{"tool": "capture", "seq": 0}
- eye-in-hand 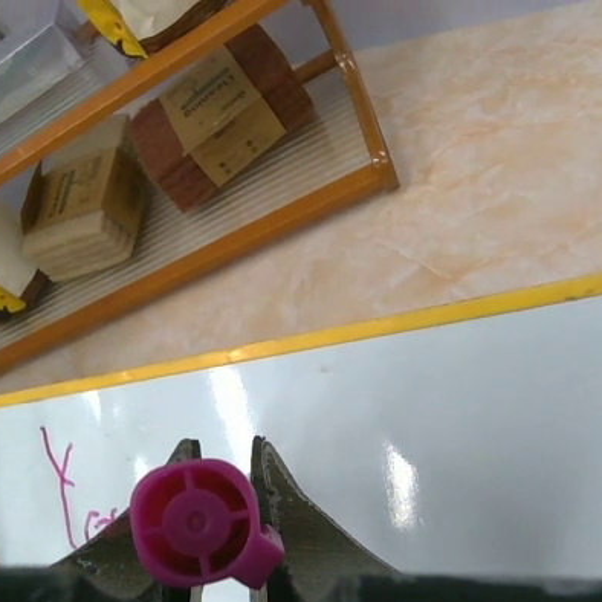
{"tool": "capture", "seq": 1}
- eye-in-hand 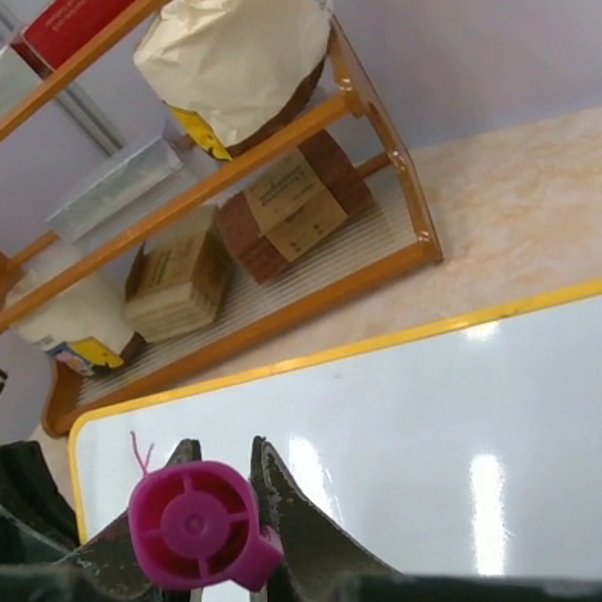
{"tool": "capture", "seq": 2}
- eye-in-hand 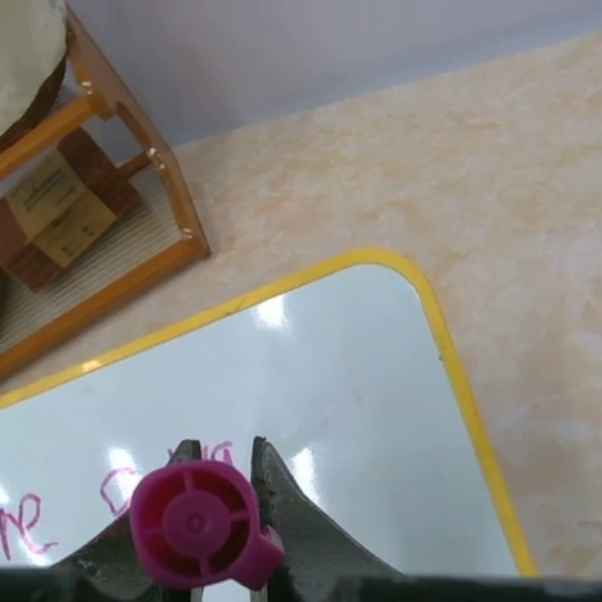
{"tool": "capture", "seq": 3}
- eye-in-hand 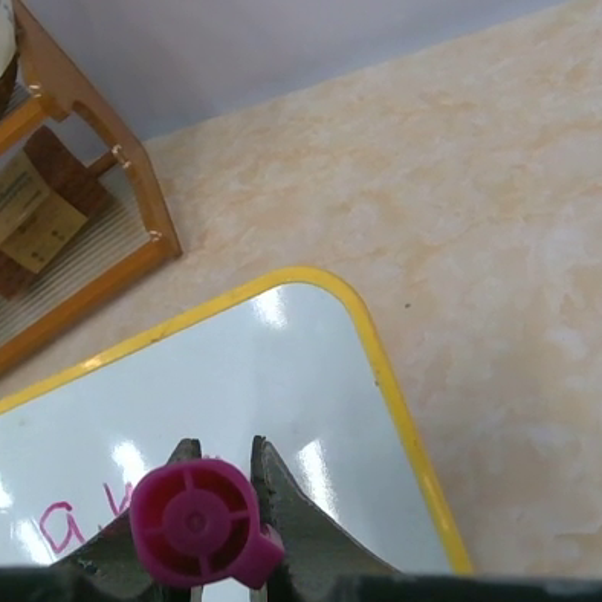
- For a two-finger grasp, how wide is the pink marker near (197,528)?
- 0.017 meters
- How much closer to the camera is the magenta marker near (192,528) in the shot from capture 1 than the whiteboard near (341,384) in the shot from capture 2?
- 0.151 meters
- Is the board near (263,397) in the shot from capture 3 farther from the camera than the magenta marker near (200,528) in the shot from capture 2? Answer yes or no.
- Yes
